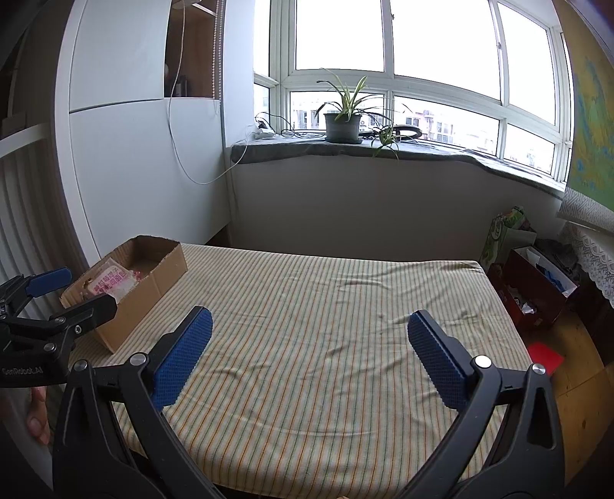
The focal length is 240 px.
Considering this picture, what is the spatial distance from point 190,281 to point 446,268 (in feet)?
1.692

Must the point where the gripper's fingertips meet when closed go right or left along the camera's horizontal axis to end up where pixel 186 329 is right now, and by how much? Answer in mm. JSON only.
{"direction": "left", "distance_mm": 50}

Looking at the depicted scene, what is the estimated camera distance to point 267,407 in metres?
0.215

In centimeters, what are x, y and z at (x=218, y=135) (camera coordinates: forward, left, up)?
(79.2, 34.0, 40.8)

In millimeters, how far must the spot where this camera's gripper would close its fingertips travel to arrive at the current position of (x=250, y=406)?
181

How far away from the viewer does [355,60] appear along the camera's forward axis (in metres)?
1.170

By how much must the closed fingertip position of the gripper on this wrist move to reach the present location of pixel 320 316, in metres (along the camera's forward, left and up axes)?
(0.217, -0.017, -0.074)

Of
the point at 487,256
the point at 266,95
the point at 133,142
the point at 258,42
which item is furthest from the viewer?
the point at 266,95

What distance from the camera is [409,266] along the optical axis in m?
0.447

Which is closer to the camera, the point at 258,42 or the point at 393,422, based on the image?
the point at 393,422

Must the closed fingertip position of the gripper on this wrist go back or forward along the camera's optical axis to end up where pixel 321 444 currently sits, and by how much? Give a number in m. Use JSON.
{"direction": "forward", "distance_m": 0.046}

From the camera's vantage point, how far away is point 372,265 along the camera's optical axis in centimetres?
46.2

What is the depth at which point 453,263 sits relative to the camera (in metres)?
0.436

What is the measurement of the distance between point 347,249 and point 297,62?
1.277 meters

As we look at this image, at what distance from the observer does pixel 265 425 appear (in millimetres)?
193

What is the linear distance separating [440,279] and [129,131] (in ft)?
2.492

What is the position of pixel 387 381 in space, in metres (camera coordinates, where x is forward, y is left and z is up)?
(0.238, -0.095, -0.167)

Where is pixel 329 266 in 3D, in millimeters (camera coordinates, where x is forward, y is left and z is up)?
(460, -41, -47)

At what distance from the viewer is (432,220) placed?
79.5 centimetres

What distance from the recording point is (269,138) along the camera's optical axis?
1019mm

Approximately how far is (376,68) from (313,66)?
0.412 m

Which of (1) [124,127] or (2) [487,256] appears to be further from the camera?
(2) [487,256]

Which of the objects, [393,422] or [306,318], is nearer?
[393,422]

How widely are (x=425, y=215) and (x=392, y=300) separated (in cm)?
54.8

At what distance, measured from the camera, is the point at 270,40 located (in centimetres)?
111.4

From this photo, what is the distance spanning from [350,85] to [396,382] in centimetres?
154.4

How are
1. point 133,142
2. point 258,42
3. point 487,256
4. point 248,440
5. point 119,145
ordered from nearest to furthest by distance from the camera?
point 248,440 → point 119,145 → point 133,142 → point 487,256 → point 258,42
